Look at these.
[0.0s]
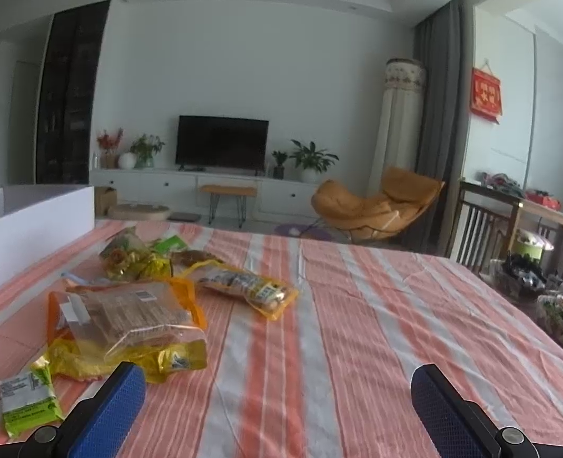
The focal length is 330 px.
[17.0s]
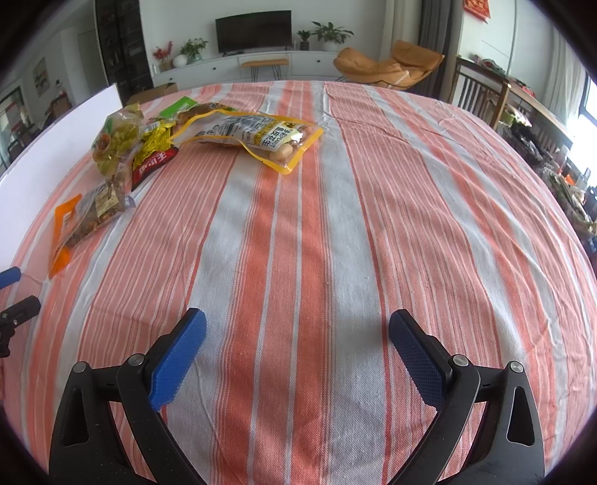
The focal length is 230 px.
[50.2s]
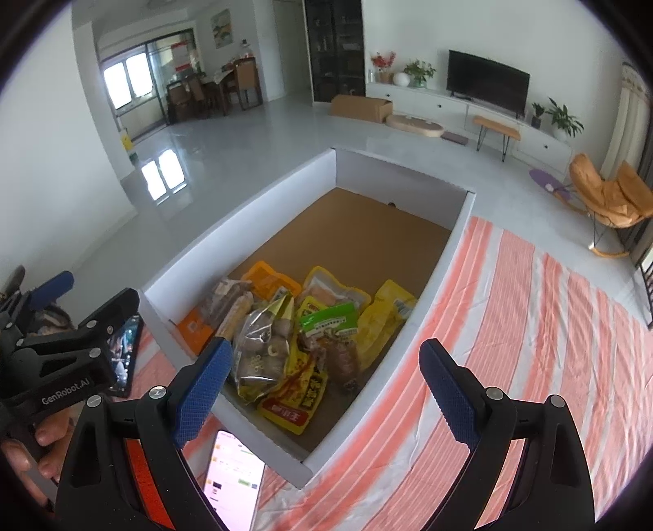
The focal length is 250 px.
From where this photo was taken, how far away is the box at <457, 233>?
Roughly 0.3 m.
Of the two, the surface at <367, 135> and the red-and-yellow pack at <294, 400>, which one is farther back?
The surface at <367, 135>.
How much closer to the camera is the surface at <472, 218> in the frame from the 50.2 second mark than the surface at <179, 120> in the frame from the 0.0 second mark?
2.5 m.
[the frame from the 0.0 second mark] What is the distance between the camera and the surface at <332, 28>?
Roughly 2.9 m.
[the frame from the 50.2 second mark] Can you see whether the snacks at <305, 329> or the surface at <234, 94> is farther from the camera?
The surface at <234, 94>.
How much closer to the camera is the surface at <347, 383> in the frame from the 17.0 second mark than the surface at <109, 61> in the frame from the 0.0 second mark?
2.7 m.
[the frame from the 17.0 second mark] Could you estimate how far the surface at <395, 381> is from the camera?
Roughly 0.1 m.
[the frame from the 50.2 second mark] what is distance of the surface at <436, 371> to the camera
Roughly 0.1 m.
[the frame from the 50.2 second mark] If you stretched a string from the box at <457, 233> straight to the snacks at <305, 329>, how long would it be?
Roughly 0.2 m.
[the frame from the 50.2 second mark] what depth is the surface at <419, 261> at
Roughly 0.4 m.
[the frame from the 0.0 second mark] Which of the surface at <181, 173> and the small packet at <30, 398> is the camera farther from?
The surface at <181, 173>.
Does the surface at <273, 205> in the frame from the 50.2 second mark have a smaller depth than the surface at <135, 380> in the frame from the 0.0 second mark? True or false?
False.
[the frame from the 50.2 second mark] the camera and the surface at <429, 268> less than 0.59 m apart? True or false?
True.
